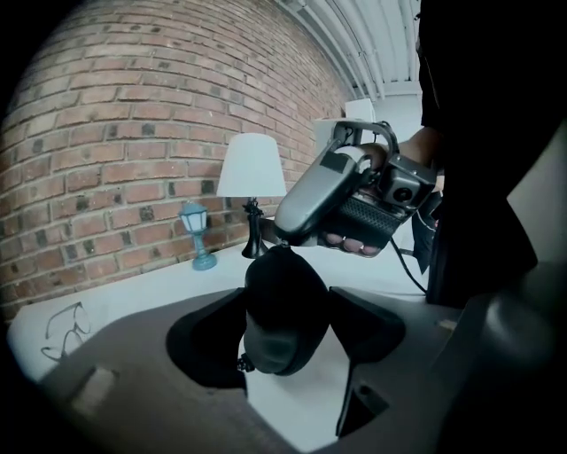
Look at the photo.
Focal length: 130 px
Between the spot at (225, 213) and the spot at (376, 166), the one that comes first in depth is the spot at (376, 166).
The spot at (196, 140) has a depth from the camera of 13.0 inches.
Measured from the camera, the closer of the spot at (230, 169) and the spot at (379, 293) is the spot at (379, 293).
